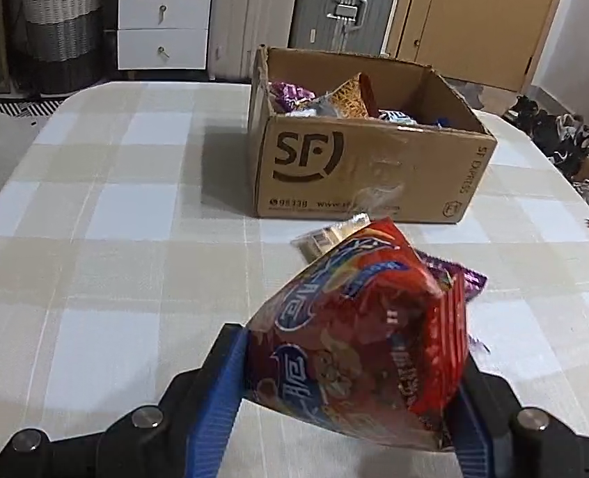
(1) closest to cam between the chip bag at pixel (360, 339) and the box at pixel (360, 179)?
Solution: chip bag
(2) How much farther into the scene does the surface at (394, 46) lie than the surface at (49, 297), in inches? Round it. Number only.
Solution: 84
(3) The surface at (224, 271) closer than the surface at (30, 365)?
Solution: No
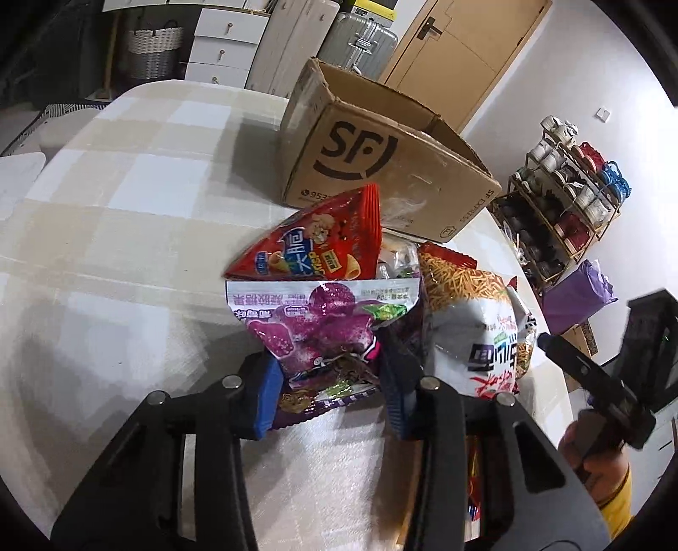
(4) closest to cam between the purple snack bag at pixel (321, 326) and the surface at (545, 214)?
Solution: purple snack bag at pixel (321, 326)
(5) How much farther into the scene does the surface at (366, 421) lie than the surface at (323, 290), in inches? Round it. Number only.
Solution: 3
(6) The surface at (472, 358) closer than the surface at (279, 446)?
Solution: Yes
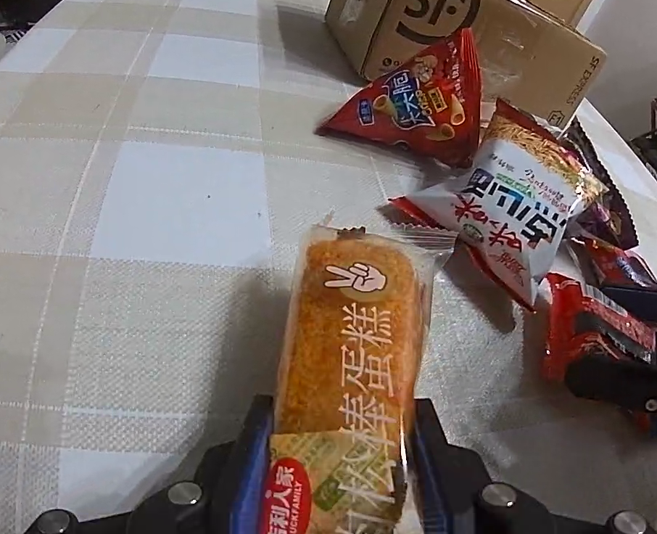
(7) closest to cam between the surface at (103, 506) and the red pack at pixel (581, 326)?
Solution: surface at (103, 506)
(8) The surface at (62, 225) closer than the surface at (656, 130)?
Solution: Yes
